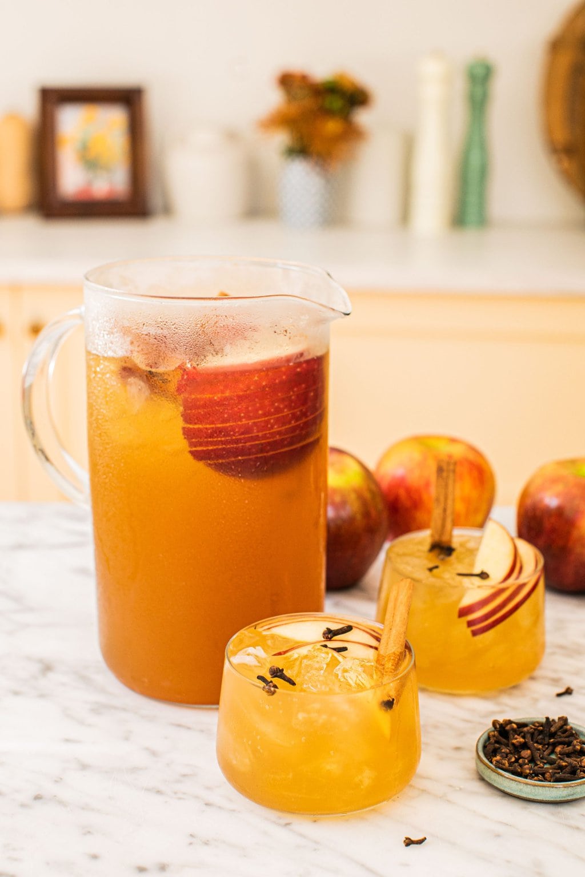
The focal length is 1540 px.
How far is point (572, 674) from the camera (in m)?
0.876
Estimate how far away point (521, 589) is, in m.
0.851
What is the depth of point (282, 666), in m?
0.787
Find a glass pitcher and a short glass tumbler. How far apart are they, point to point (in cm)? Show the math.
Glass pitcher: at (198, 454), depth ≈ 81.6 cm
Short glass tumbler: at (316, 716), depth ≈ 76.8 cm
Offset in the image plane ≈ 14.4 cm
Depth offset = 81.6 − 76.8 = 4.8 cm
Straight-line distance = √(offset in the image plane² + depth offset²) = √(14.4² + 4.8²) = 15.2 cm
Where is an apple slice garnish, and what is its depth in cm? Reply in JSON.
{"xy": [252, 414], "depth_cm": 81.4}
